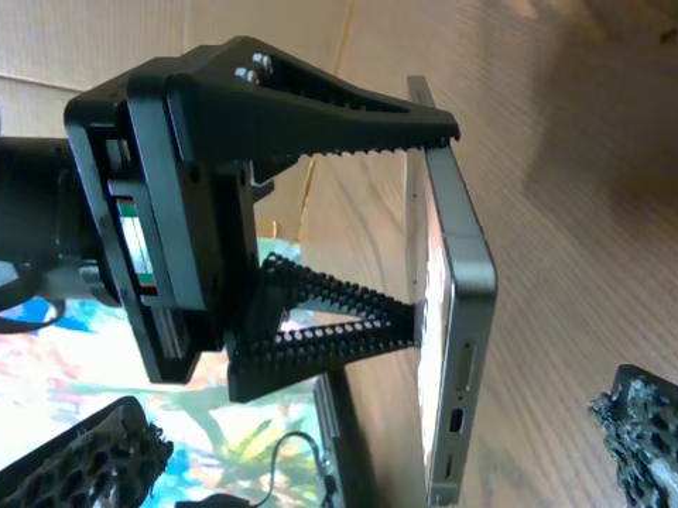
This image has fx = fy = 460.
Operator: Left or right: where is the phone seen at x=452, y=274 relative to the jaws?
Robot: Right, judging by the image.
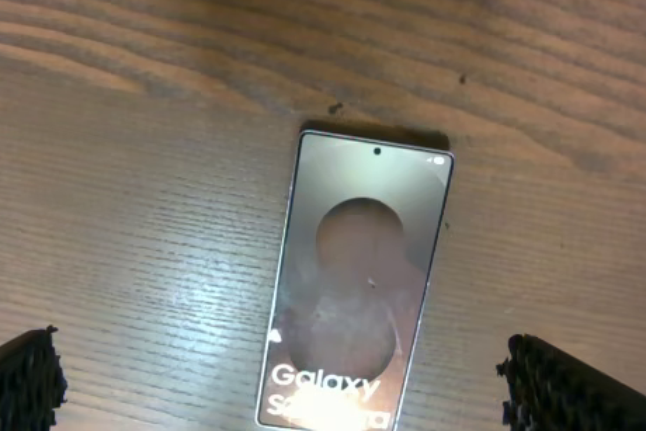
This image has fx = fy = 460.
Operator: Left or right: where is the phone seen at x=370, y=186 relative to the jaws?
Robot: Right, judging by the image.
